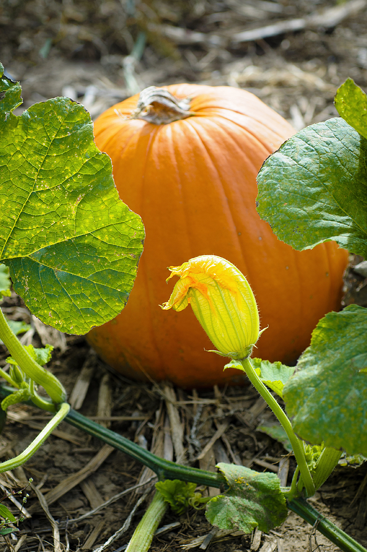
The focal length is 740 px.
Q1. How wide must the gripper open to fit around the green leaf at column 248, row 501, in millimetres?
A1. Somewhere near 63 mm.

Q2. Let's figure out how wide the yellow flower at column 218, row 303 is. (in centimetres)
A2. Looks like 4.7 cm.

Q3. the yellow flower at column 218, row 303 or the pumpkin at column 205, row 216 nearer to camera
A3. That's the yellow flower.

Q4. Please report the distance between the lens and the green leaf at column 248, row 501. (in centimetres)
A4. Close to 62.9 cm.

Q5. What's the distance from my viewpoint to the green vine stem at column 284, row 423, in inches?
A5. It's 23.3 in away.

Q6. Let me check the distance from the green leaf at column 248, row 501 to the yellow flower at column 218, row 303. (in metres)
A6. 0.183 m

